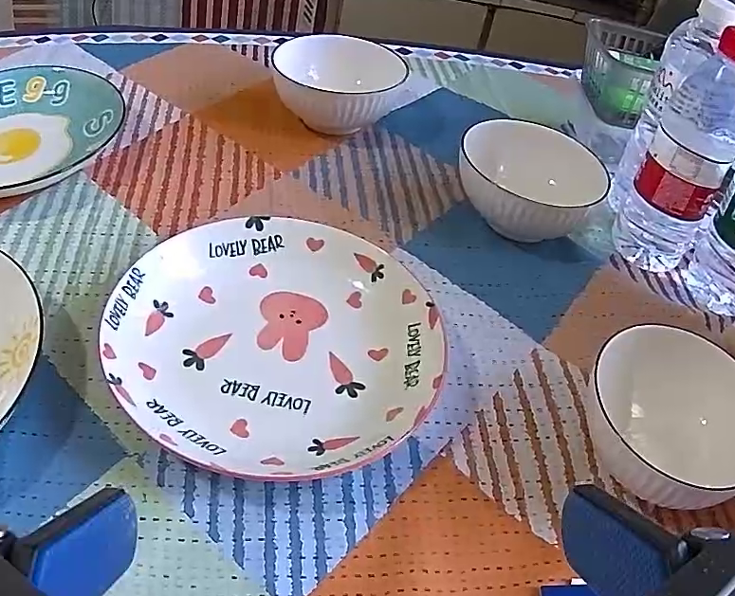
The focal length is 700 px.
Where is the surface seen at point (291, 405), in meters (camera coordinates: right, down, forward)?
(-0.043, 0.061, 0.398)

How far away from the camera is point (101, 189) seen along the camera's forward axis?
1.727ft

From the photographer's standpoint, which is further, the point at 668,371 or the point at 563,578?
the point at 668,371

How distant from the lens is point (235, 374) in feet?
1.337

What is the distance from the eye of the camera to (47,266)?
0.459 metres

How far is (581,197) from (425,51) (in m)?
0.343

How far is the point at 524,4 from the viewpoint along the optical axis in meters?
1.459

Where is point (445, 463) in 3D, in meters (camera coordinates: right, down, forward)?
(0.044, 0.093, 0.389)

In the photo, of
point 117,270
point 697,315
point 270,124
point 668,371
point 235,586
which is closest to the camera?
point 235,586

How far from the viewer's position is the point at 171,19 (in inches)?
55.37

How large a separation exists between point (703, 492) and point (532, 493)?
3.89 inches

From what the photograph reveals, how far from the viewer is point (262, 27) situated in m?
1.449

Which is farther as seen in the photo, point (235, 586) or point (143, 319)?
point (143, 319)

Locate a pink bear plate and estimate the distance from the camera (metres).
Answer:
(270, 344), 0.428 metres

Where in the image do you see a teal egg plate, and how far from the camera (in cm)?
[9,131], 55.9 cm

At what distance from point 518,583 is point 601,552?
0.257 m

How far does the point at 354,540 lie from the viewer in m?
0.350

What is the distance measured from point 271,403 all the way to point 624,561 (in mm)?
309

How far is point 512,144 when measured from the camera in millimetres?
569

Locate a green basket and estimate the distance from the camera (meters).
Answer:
(623,74), 0.581 meters
